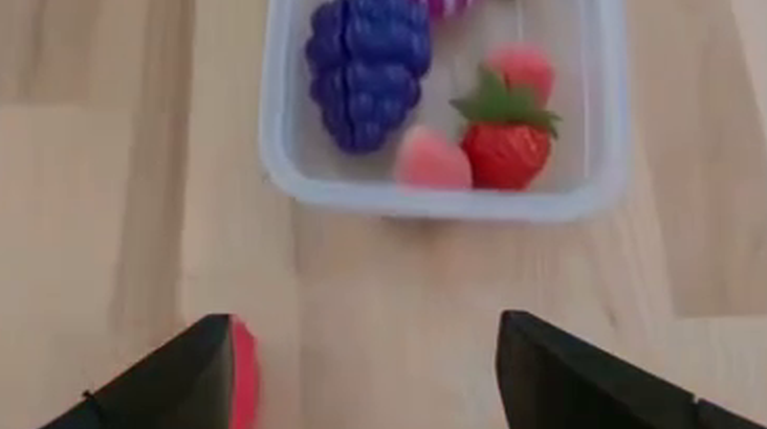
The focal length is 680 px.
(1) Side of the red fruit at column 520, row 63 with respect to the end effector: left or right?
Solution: I'm going with right.
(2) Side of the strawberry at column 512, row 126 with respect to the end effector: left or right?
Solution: I'm going with right.
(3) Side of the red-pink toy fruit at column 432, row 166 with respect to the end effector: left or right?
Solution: I'm going with right.
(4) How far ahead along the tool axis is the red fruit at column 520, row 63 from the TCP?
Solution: The red fruit at column 520, row 63: 16.5 centimetres.
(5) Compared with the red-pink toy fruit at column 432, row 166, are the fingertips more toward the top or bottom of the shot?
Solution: The fingertips are closer to the bottom edge than the red-pink toy fruit at column 432, row 166.
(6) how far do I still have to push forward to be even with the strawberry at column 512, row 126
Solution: Approximately 15.0 centimetres.
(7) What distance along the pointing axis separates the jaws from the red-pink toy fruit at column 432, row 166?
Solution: Still 13.9 centimetres.
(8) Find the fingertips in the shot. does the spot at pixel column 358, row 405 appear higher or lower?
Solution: The spot at pixel column 358, row 405 is lower in the shot.
